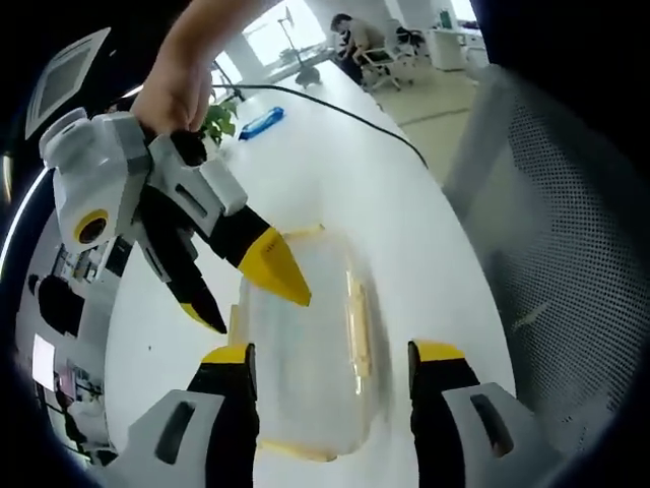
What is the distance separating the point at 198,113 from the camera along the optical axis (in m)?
0.13

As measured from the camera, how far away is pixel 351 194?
298 millimetres

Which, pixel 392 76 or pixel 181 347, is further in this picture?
pixel 392 76

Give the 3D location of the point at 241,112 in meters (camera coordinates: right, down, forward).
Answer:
(-0.584, -0.855, 1.121)

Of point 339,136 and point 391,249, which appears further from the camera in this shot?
point 339,136

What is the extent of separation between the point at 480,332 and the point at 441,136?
1.75 m

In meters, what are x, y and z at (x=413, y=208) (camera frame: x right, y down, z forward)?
(0.101, -0.043, 0.246)

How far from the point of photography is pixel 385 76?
226.2 centimetres

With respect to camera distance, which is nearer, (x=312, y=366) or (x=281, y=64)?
(x=312, y=366)

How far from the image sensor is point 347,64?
6.815 ft

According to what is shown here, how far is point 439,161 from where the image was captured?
129.7 cm

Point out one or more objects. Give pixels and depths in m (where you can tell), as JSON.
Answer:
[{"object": "black cable", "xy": [345, 112]}, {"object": "long white bench", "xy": [345, 173], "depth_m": 0.331}]

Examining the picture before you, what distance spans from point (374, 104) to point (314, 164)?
25.4cm

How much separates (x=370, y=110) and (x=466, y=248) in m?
0.40

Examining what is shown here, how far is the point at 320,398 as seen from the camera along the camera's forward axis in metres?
0.17

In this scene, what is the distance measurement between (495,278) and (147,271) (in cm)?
80.1

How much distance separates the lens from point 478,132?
6.68 inches

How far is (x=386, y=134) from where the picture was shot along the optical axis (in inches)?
13.87
